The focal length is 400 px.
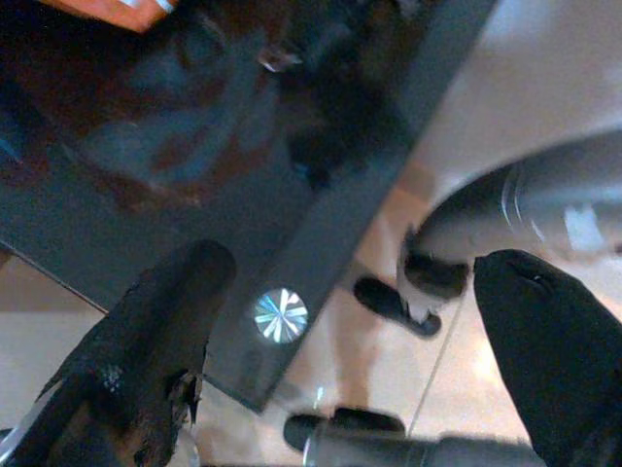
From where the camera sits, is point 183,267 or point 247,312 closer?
point 183,267

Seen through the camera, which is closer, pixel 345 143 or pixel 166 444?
pixel 166 444

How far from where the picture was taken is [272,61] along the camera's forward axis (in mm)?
287

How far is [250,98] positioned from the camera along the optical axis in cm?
27.3

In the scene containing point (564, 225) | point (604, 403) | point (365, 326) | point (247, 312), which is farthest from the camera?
point (365, 326)

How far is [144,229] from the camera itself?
23.1cm

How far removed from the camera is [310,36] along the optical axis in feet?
0.980

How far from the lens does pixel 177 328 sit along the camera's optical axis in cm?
7.0

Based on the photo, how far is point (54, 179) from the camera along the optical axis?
23.9 centimetres

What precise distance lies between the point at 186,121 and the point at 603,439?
0.264 meters

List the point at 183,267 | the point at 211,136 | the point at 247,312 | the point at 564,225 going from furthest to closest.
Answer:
the point at 564,225 > the point at 211,136 > the point at 247,312 > the point at 183,267

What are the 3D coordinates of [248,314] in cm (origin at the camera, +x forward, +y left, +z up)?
(21.5, 3.7, -4.3)

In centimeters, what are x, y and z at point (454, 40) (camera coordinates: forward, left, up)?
(30.7, -11.0, 15.4)

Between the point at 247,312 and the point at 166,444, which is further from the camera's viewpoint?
the point at 247,312

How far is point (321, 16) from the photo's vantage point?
30.8 cm

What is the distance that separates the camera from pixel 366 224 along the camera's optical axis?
9.59 inches

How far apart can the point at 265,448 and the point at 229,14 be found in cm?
66.7

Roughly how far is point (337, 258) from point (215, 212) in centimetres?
7.9

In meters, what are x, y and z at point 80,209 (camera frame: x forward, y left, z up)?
(0.233, 0.141, 0.016)

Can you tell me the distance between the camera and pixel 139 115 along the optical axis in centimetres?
26.1

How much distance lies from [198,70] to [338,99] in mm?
103

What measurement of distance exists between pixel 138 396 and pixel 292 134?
22.5cm

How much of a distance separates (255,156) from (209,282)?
18.2 centimetres
